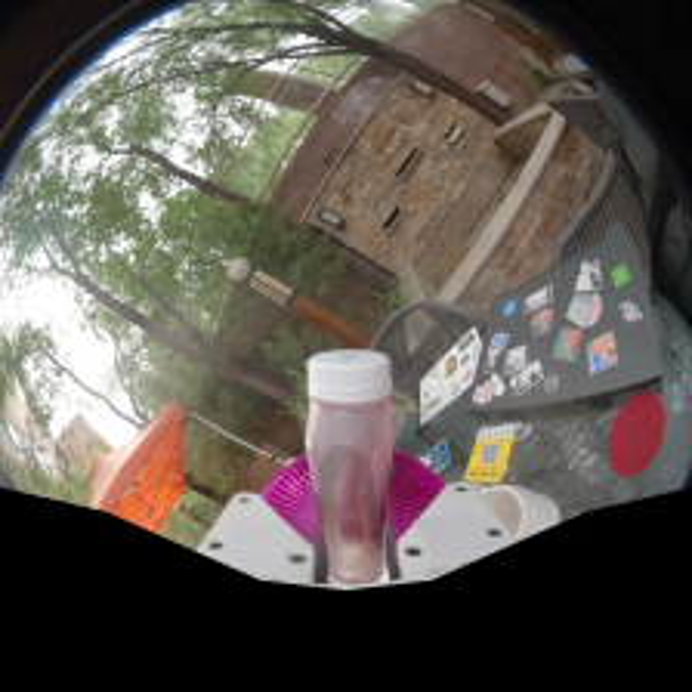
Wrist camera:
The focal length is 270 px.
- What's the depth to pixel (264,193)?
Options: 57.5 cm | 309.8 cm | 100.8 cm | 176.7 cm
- 309.8 cm
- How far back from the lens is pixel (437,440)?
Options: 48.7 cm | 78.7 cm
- 48.7 cm
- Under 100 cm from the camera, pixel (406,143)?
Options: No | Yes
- No
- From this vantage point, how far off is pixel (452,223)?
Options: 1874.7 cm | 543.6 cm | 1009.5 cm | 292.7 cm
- 292.7 cm
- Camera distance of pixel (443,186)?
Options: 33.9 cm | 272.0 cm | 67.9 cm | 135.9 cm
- 272.0 cm
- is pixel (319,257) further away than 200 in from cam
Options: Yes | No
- No
